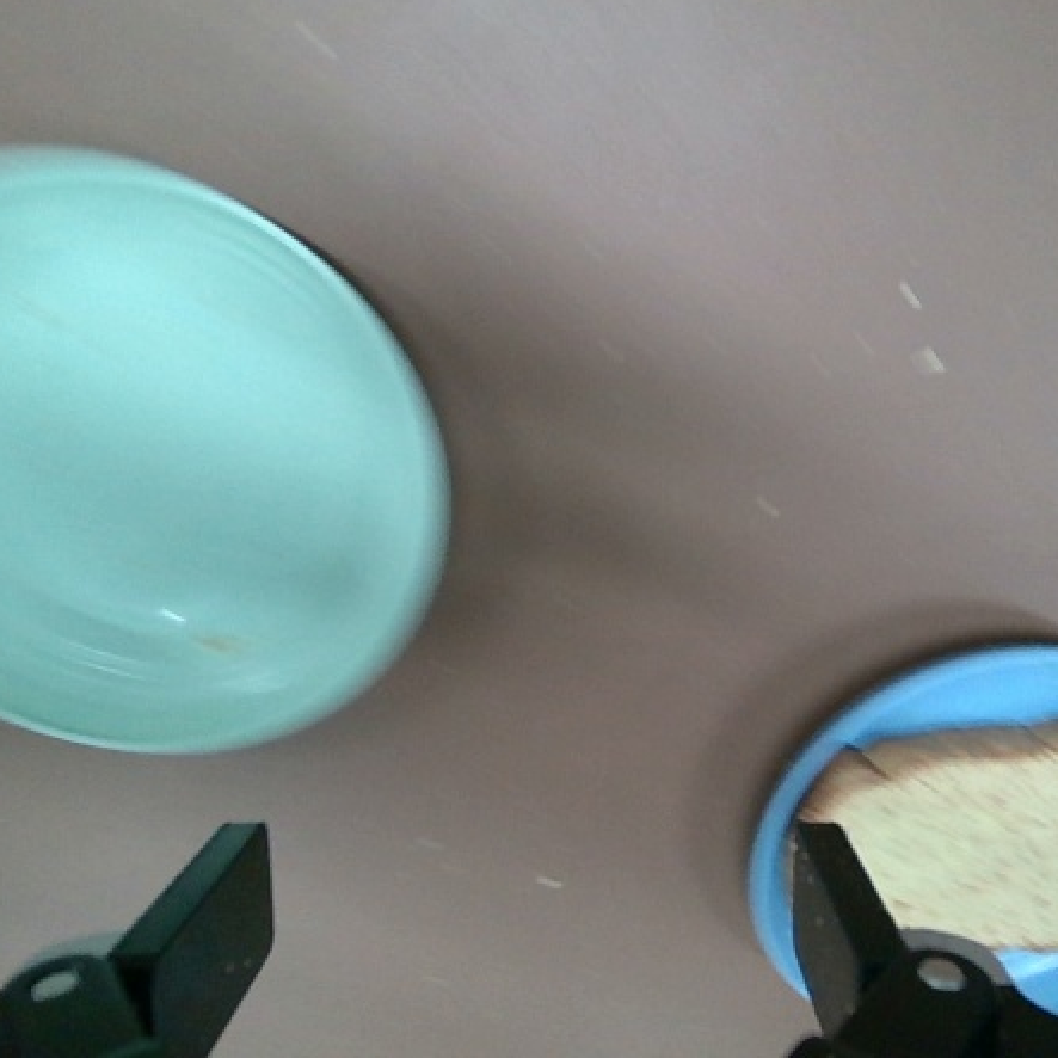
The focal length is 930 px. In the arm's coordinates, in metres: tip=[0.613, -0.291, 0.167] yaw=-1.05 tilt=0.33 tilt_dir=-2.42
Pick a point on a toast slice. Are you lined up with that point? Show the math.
Toast slice: pixel (985, 832)
Going straight down, the gripper lands at: (527, 479)
Error right in the picture ≈ 0.166 m
Error up in the picture ≈ -0.138 m
Picture right, in the arm's axes = (cos(yaw), sin(yaw)) = (cos(-1.05), sin(-1.05)) = (0.498, -0.867)
Picture up, in the arm's axes = (-sin(yaw), cos(yaw)) = (0.867, 0.498)
Move = error right × picture right + error up × picture up = 0.166 × (0.498, -0.867) + (-0.138) × (0.867, 0.498) = (-0.037, -0.213) m
Target = tip + move = (0.613, -0.291) + (-0.037, -0.213) = (0.576, -0.504) m
Length of the move = √((-0.037)² + (-0.213)²) = 0.216 m
Lined up (within 0.02 m)? 0.216 ≥ 0.02, so no
